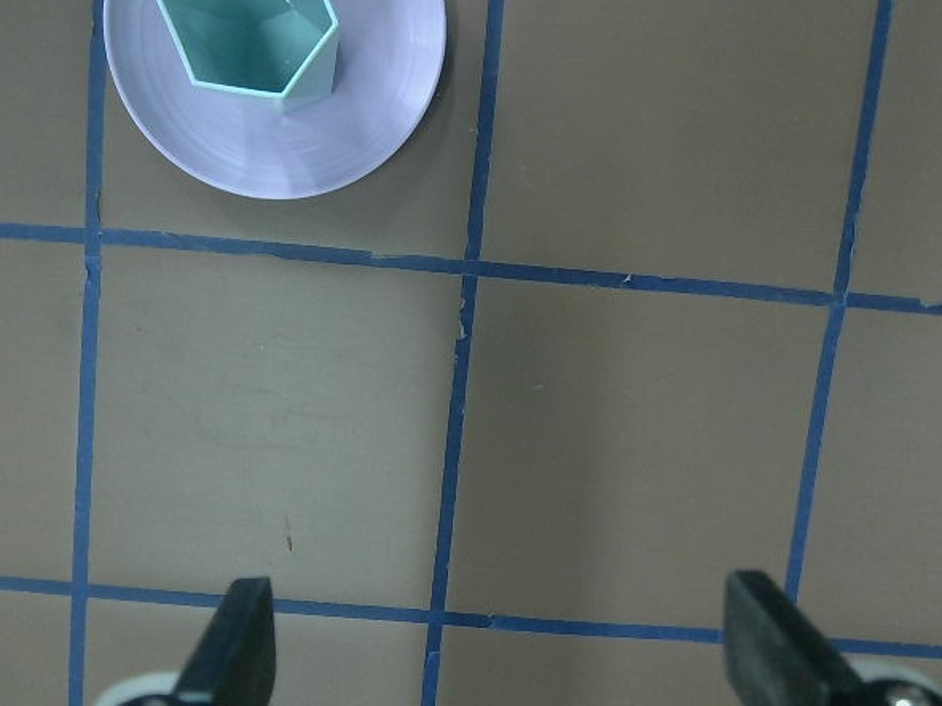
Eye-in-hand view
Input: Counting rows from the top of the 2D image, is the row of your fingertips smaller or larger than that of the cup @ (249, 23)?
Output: Larger
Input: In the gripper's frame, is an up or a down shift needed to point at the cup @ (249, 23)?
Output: up
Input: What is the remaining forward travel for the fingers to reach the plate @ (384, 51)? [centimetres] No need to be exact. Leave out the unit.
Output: 32
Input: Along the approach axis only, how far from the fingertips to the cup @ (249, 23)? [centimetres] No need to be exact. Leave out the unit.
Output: 31
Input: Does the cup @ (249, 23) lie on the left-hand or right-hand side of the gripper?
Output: left
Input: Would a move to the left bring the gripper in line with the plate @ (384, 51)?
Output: Yes
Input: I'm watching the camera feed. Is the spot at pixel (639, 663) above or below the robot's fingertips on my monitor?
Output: Below
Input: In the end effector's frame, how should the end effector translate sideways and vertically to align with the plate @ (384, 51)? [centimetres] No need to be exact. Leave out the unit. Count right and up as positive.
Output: -5, 19
